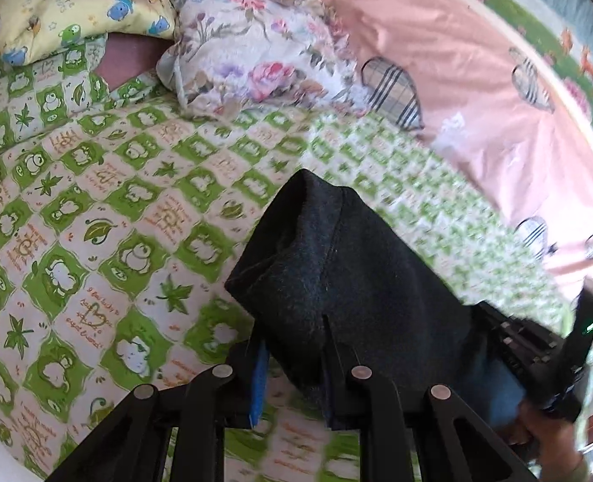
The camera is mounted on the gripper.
**Which sits closer to the camera, the dark charcoal fleece pants at pixel (339, 275) or point (100, 165), in this frame?
(a) point (100, 165)
(b) the dark charcoal fleece pants at pixel (339, 275)**
(b)

**How far is the dark charcoal fleece pants at pixel (339, 275) from point (100, 165)?
(a) 225 millimetres
(b) 416 millimetres**
(a)

**Point (326, 44) — depth?
(a) 242 millimetres
(b) 84 millimetres
(c) 410 millimetres
(d) 143 millimetres**
(c)

**How do point (299, 421) and point (219, 409) compare, which is closer to the camera?
(a) point (219, 409)
(b) point (299, 421)**
(a)

**Compute the depth of point (85, 133) in camera coordinates.
(a) 298 millimetres
(b) 193 millimetres
(c) 80 millimetres
(d) 124 millimetres**
(b)

**So how far away from us is point (216, 176) in this picture?
(a) 358 millimetres
(b) 241 millimetres**
(b)

**What distance separates point (466, 92) from the camera?
(a) 409 millimetres
(b) 604 millimetres
(c) 891 millimetres
(d) 1315 millimetres**
(a)

**Q: distance between point (219, 409) and point (299, 421)?
(a) 198 millimetres
(b) 112 millimetres
(c) 350 millimetres
(d) 63 millimetres**
(b)

